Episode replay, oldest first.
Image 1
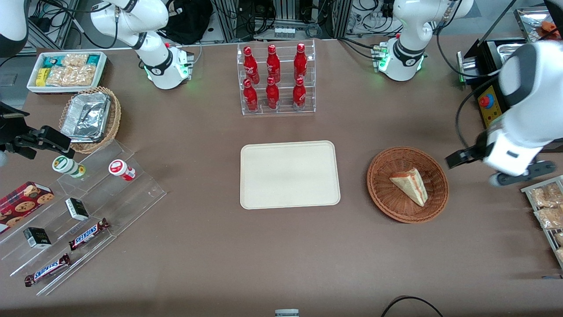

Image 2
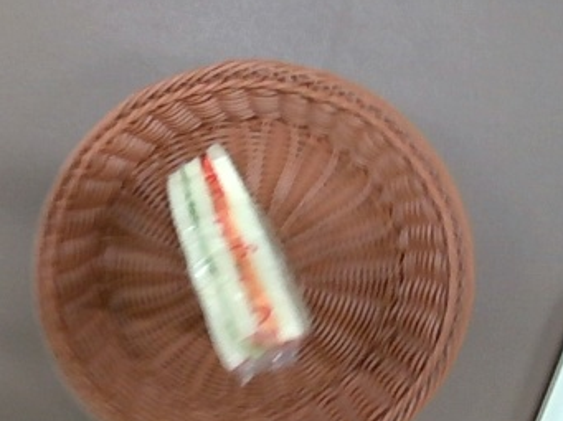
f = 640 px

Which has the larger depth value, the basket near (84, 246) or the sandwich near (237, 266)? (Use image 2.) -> the basket
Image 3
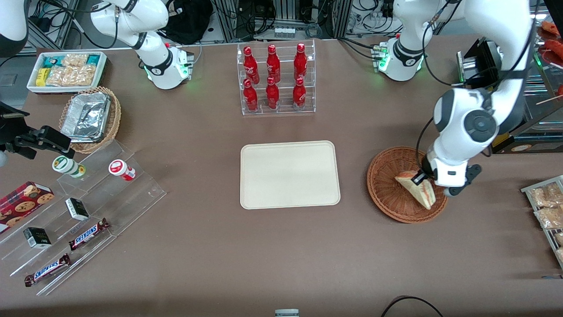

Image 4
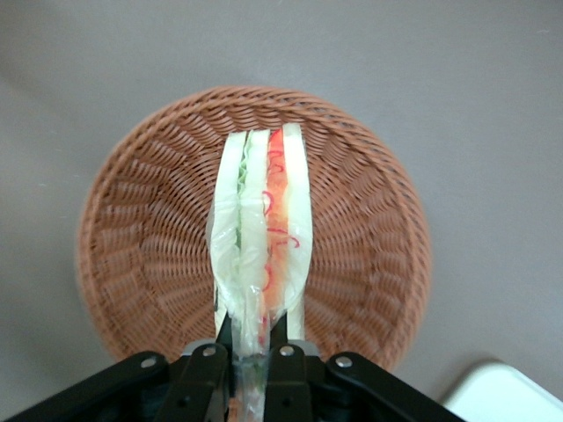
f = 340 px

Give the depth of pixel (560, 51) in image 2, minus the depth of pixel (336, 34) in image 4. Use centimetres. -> 16 cm
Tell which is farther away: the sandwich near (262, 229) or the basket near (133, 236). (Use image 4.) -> the basket
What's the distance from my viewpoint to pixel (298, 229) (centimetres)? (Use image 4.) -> 15 cm
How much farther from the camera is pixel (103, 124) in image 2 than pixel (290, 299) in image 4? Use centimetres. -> 26 cm
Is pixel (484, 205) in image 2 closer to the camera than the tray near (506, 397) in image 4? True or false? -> false
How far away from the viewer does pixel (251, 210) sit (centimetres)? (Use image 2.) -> 40 cm
